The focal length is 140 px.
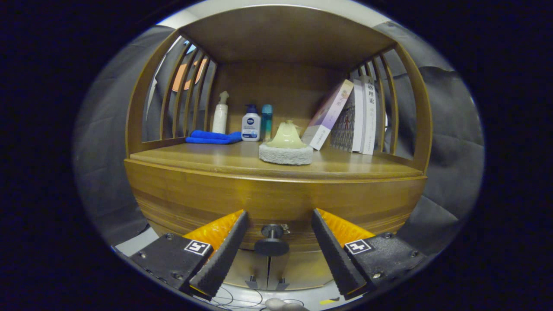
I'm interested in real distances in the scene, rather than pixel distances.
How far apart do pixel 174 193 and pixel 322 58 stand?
0.571 meters

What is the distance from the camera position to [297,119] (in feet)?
1.850

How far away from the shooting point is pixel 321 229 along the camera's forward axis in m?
0.109

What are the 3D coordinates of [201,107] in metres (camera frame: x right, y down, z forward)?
(-0.285, -0.206, 0.412)

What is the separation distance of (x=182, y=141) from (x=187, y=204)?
0.290m

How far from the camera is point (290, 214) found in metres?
0.149

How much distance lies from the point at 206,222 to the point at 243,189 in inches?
3.52

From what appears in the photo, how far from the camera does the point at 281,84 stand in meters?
0.520

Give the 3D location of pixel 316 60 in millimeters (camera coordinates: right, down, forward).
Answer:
(130, -400, 362)

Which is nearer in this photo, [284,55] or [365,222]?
[365,222]

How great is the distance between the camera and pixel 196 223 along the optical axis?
15.1 centimetres

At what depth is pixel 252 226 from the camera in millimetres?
152

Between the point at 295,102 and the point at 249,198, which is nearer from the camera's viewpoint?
the point at 249,198

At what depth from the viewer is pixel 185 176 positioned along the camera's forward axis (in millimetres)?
137

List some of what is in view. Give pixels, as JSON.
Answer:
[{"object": "pale dome handle", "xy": [286, 143]}, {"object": "round black knob", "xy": [271, 242]}, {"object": "folded blue cloth", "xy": [212, 137]}, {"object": "countertop", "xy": [207, 157]}]

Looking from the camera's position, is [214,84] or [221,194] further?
[214,84]

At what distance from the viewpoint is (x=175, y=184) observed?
13.9cm

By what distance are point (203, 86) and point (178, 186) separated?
44.9 cm
